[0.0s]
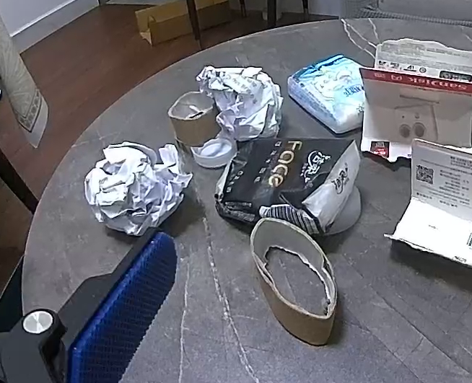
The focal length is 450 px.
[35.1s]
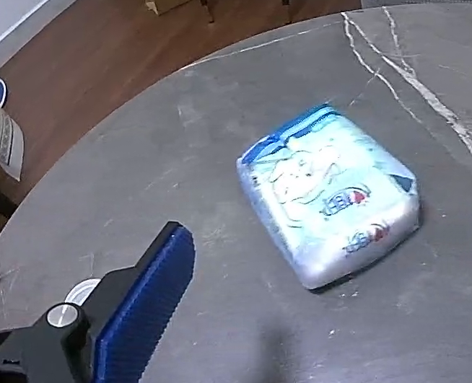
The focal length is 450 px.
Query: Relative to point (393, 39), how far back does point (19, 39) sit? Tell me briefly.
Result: Roughly 161.3cm.
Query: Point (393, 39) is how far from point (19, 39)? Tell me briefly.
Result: Approximately 207.1cm.
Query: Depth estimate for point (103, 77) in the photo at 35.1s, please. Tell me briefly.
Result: 141.5cm from the camera.
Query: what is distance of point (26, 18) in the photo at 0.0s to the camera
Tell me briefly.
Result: Roughly 197.8cm.
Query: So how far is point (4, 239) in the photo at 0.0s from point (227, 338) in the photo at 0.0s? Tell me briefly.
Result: Straight line: 103.7cm.
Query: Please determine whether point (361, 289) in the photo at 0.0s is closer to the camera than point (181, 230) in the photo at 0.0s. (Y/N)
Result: Y
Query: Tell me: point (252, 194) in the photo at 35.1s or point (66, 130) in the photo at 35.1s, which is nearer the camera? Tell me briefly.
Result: Looks like point (252, 194) in the photo at 35.1s.
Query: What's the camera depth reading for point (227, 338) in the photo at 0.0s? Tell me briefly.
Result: Roughly 20.2cm.
